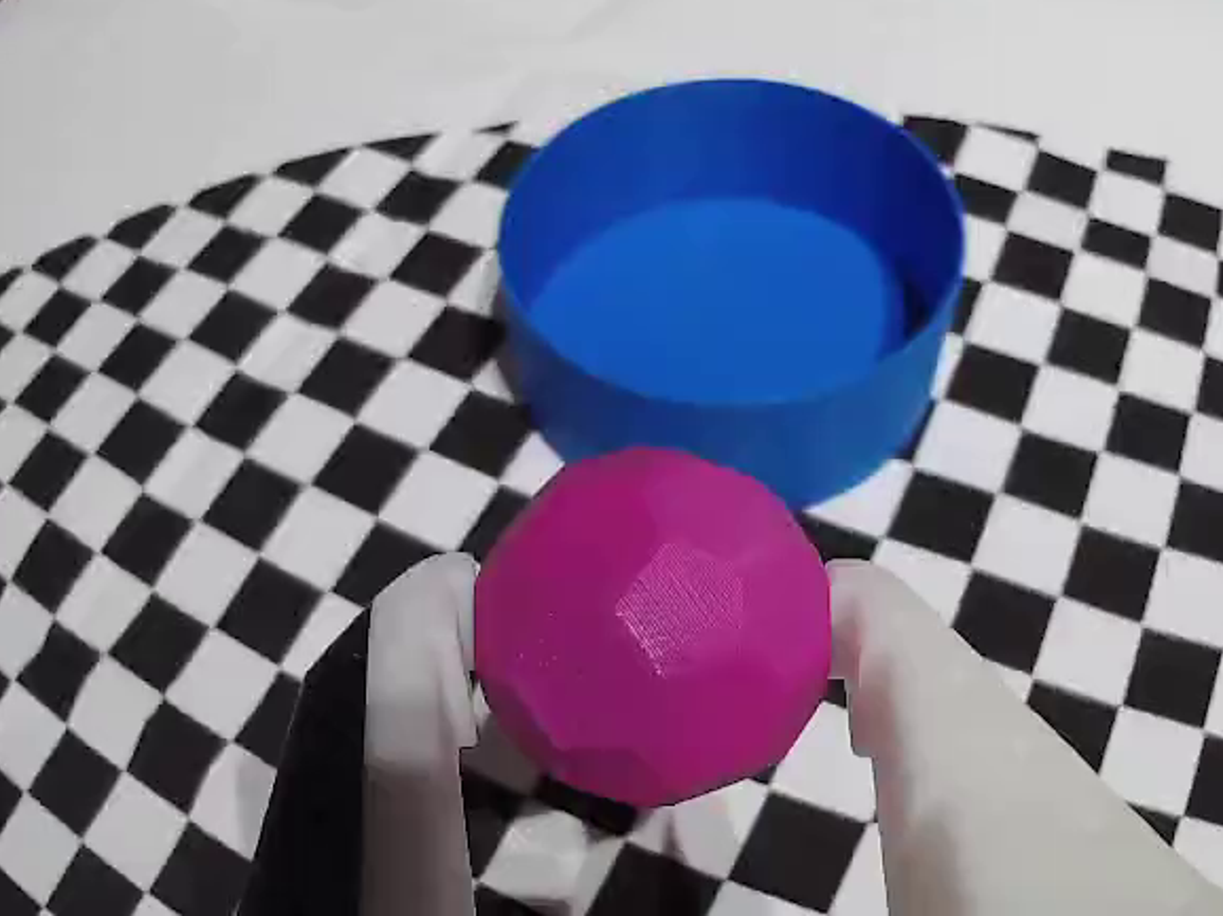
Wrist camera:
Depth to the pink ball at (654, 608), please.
11.0 centimetres
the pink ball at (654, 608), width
3.7 centimetres
